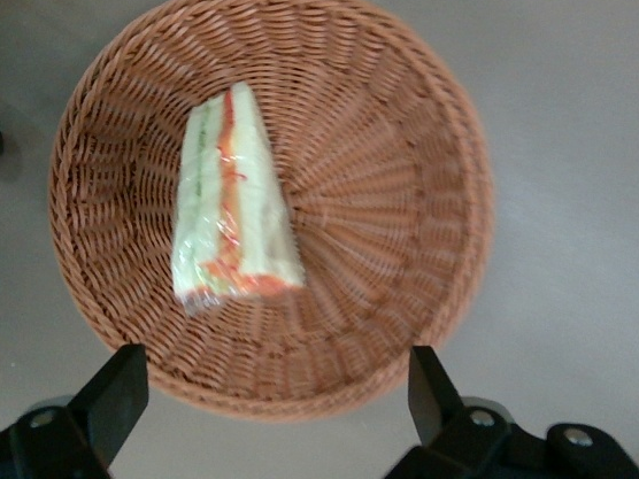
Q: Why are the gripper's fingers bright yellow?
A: They aren't yellow; they're black.
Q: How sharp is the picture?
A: Slightly soft and blurry.
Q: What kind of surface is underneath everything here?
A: A plain, smooth grey surface.
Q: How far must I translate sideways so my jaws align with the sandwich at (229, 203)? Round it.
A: Left 0.03 m
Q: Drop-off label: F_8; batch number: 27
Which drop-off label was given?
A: The drop-off label given is F_8.
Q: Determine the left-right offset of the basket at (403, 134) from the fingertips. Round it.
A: Right 0.08 m
